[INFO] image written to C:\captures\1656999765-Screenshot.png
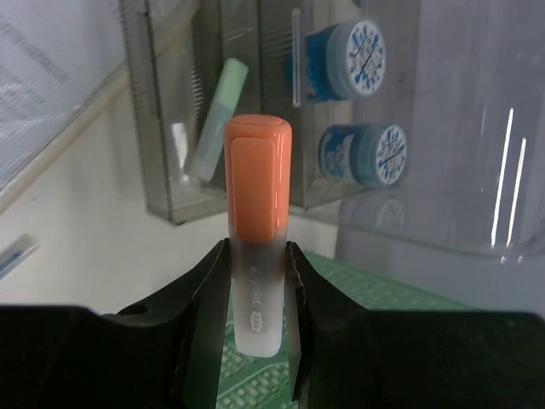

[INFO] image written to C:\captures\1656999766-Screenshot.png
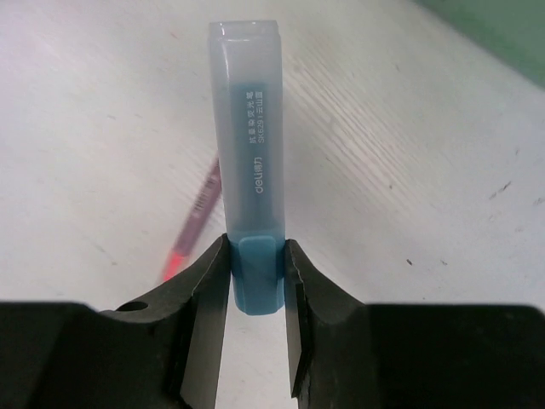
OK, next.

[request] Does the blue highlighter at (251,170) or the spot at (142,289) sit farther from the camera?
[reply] the spot at (142,289)
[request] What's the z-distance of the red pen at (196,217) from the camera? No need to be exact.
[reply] 225 mm
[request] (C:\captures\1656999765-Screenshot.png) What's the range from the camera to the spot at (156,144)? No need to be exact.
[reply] 254 mm
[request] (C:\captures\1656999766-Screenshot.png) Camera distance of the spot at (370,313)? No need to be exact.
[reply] 33 mm
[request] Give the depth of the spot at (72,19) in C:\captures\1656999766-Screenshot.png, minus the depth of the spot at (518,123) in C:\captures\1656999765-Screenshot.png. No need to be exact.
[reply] -194 mm
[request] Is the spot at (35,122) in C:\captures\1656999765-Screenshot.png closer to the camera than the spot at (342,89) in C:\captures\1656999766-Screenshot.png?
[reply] no
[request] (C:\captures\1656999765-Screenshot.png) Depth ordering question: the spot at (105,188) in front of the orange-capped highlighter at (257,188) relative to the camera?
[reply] no
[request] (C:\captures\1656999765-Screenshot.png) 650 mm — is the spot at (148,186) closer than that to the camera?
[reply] yes
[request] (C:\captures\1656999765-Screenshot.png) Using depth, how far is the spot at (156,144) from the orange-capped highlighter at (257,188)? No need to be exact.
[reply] 166 mm
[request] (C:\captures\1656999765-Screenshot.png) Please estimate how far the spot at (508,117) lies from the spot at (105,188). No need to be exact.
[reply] 468 mm
